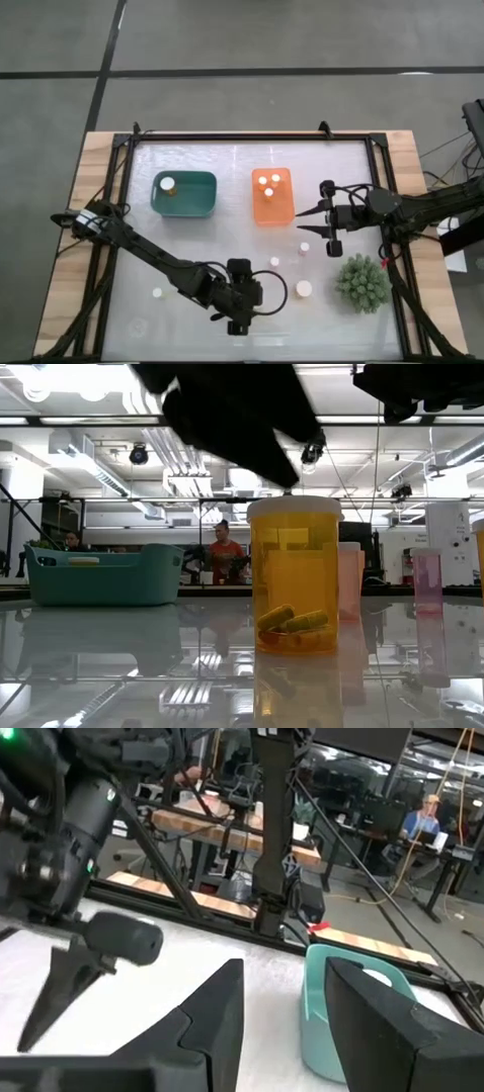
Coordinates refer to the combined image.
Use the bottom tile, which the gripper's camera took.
Query: Which way is the teal bin at (319,1035) from the hand, and how far along each of the hand's axes?
Result: The teal bin at (319,1035) is 5.8 cm right, 20.6 cm down and 22.8 cm forward.
